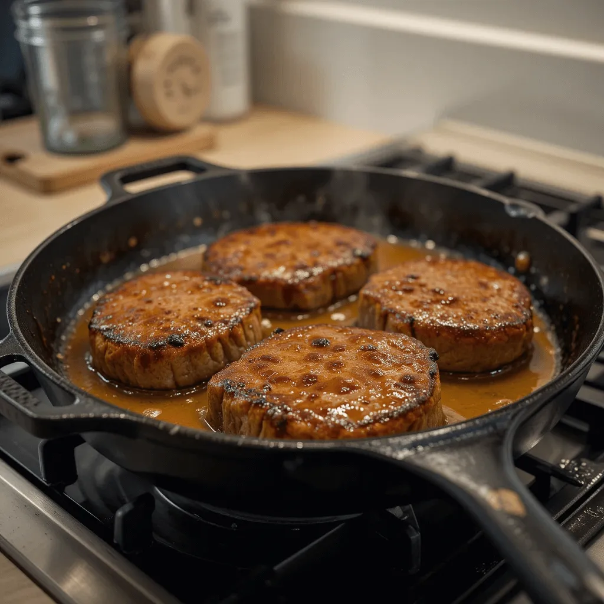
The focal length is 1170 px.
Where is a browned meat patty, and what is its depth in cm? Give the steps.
Location: (329, 386)
Endpoints: (207, 392), (439, 381)
Apparent size = sqrt((439 - 207)^2 + (392 - 381)^2) = 232 px
True size ≈ 10.3 cm
Distance from the camera = focal length * true size / apparent size = 1170 * 10.3 / 232 = 51.9 cm
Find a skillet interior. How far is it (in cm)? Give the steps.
Location: (302, 199)
Endpoints: (28, 266), (573, 245)
Apparent size = sqrt((573 - 28)^2 + (266 - 245)^2) = 545 px
True size ≈ 32.2 cm
Distance from the camera = focal length * true size / apparent size = 1170 * 32.2 / 545 = 69.1 cm
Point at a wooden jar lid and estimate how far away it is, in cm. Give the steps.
Location: (169, 80)
Endpoints: (159, 32), (180, 130)
Apparent size = sqrt((180 - 159)^2 + (130 - 32)^2) = 100 px
True size ≈ 7.4 cm
Distance from the camera = focal length * true size / apparent size = 1170 * 7.4 / 100 = 86.6 cm
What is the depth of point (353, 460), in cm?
44.4
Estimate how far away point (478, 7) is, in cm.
82.1
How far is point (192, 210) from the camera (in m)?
0.705
